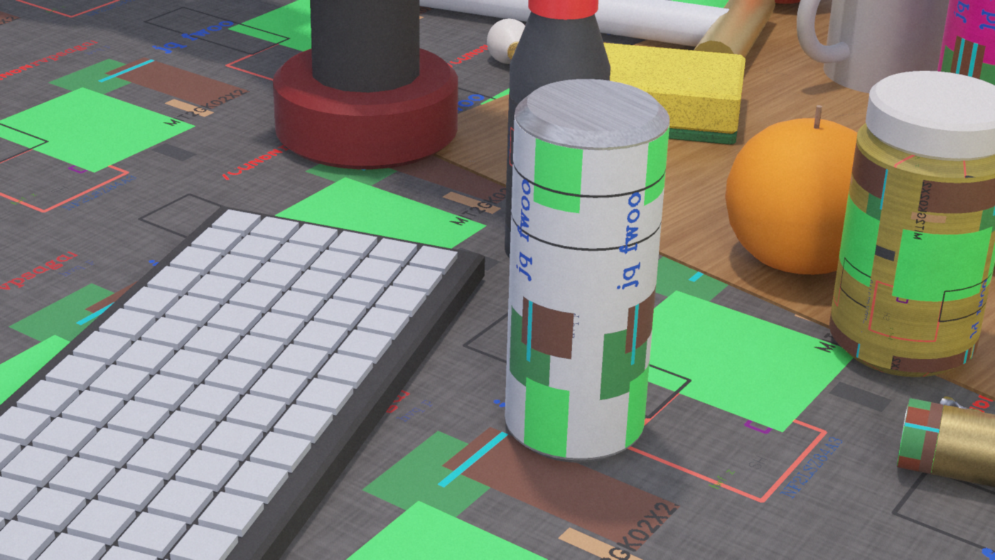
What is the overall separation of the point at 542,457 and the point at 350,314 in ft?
0.35

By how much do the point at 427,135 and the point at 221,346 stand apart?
21.7 centimetres

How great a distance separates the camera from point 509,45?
35.96 inches

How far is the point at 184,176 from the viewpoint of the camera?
2.599 ft

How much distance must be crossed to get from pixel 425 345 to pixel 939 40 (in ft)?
1.33

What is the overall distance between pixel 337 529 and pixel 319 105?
11.52 inches

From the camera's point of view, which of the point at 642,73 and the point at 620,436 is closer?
the point at 620,436

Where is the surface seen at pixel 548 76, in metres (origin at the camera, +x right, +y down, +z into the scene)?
(0.021, -0.086, 0.672)

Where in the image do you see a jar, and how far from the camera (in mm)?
(918, 226), 605 mm

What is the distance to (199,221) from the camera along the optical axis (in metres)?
0.75

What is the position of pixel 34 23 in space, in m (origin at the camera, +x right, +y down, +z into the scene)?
(-0.283, -0.156, 0.972)

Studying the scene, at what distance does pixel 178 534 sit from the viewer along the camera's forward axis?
524 mm

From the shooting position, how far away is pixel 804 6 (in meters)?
0.87

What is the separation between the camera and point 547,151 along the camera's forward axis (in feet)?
1.74

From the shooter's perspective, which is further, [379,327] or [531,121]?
[379,327]

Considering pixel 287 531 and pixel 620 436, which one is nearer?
pixel 287 531

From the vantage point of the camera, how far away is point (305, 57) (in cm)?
83.7

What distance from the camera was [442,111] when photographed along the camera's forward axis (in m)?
0.81

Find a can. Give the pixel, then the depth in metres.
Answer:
[583,266], 0.545 metres
